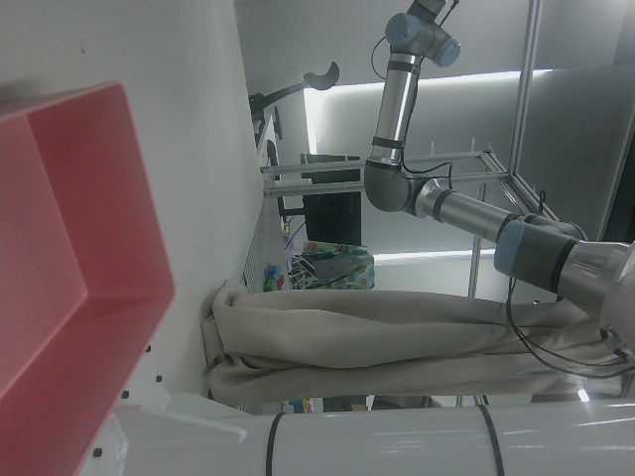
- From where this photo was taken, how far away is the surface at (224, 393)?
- About 90.4 cm.
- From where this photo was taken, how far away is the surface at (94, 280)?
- About 51.9 cm.
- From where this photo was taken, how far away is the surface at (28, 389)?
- About 39.7 cm.
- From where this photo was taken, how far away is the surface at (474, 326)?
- About 97.7 cm.
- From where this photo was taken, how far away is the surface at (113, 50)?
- About 62.8 cm.
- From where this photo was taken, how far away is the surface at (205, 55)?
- About 108.1 cm.
